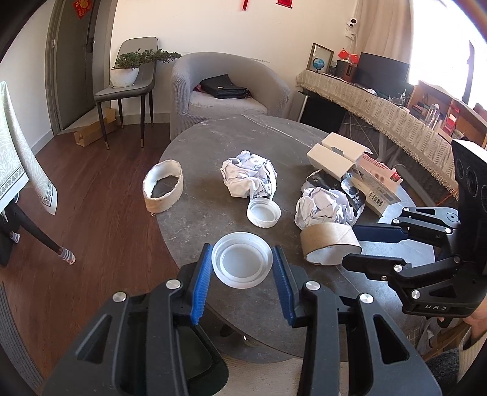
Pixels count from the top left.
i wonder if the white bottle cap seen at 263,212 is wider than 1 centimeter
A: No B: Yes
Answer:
B: Yes
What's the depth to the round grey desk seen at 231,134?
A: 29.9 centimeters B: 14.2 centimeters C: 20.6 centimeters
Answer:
A: 29.9 centimeters
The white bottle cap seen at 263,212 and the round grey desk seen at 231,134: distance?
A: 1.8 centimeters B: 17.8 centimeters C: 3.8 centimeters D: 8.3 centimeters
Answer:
B: 17.8 centimeters
